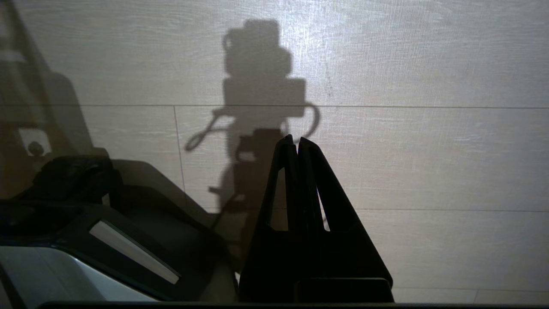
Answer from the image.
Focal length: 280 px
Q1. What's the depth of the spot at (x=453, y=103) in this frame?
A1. 44.5 cm

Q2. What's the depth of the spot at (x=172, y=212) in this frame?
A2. 53.6 cm

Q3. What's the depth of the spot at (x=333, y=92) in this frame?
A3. 44.3 cm

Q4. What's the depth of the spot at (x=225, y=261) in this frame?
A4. 55.0 cm

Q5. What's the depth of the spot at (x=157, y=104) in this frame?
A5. 45.7 cm

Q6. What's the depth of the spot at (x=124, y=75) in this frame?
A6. 44.0 cm

